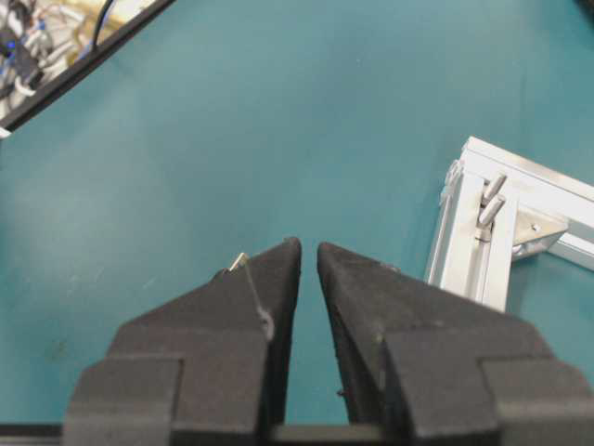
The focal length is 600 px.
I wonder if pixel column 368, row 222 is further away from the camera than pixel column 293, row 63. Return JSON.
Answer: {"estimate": false}
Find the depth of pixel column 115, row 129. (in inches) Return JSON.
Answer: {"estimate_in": 11.3}
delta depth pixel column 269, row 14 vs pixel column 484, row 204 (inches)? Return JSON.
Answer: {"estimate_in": 3.9}
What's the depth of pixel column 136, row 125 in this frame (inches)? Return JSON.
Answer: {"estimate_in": 11.5}
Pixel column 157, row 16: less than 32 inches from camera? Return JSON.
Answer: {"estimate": true}
